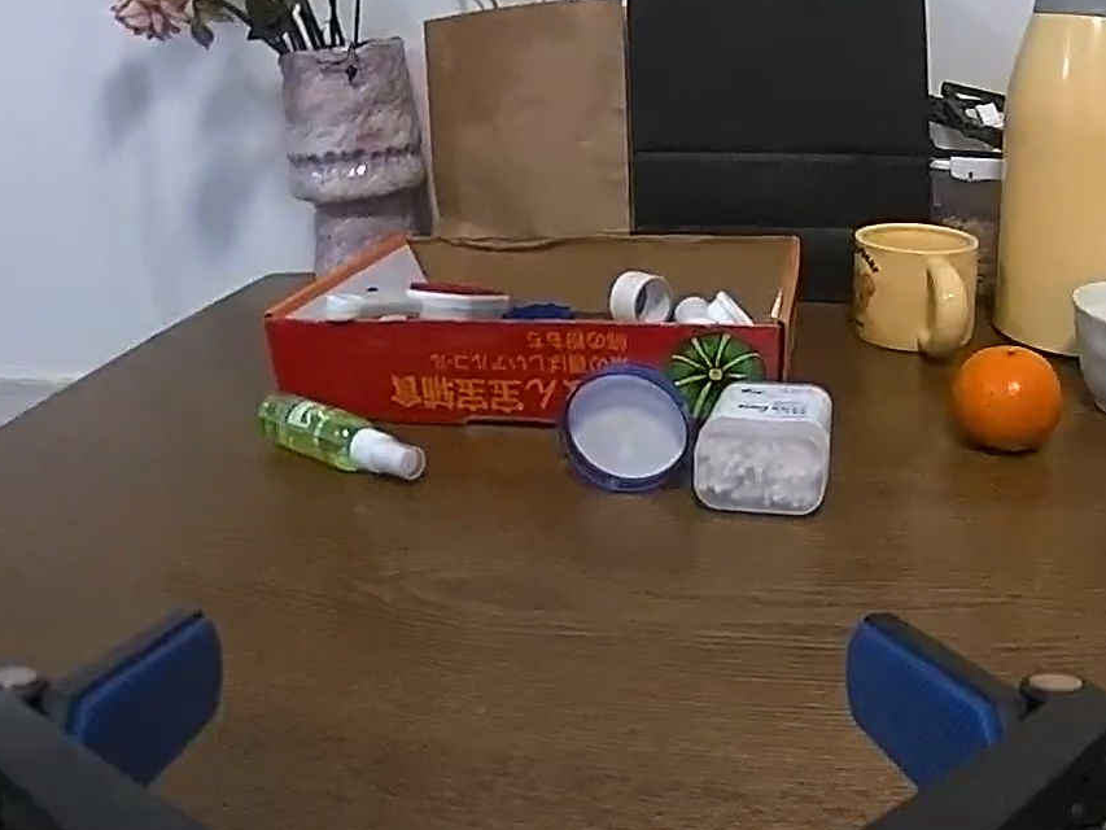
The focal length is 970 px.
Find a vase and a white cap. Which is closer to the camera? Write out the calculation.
Vase: at (350, 109), depth ≈ 86.4 cm
White cap: at (372, 449), depth ≈ 53.3 cm
Compare the depths: 53.3 < 86.4
Answer: white cap
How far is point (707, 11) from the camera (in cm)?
75.8
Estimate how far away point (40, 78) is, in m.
1.087
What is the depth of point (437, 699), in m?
0.360
